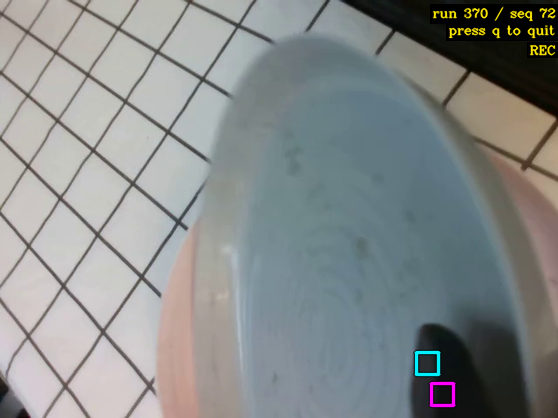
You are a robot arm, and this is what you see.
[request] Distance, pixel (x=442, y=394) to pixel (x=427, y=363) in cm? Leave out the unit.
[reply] 1.2
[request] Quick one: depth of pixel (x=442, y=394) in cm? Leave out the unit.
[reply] 8.4
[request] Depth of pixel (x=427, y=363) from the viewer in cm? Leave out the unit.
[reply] 9.6
